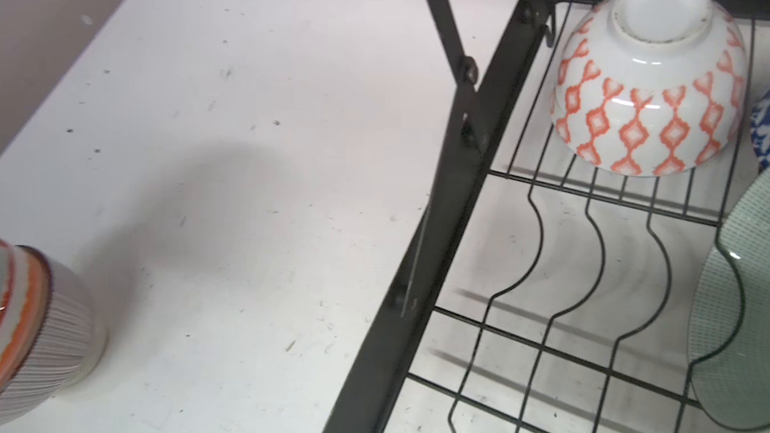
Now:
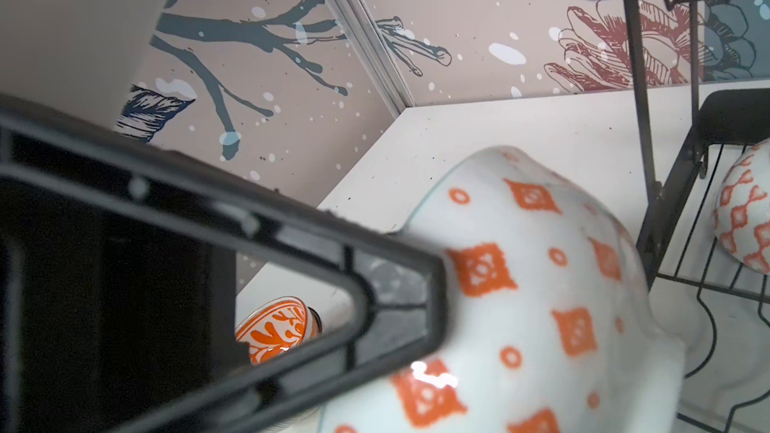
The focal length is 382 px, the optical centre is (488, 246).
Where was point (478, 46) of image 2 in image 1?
out of view
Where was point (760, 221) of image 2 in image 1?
[592, 106]
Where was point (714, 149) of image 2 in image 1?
[562, 8]
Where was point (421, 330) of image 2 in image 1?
out of view
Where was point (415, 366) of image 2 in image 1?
moved
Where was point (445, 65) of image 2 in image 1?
out of view
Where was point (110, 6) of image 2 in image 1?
out of view
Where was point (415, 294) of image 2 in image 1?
moved
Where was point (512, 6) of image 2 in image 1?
out of view
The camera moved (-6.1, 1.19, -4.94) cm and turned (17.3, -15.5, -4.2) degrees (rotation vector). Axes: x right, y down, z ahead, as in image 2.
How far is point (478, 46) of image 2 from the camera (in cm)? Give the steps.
Match in image 1: out of view, so can't triangulate
Estimated depth ≈ 62.2 cm
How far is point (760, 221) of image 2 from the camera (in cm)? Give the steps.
Match in image 1: (592, 106)
Lens distortion: small, but non-square pixels can throw off triangulation
Estimated depth ≈ 24.6 cm
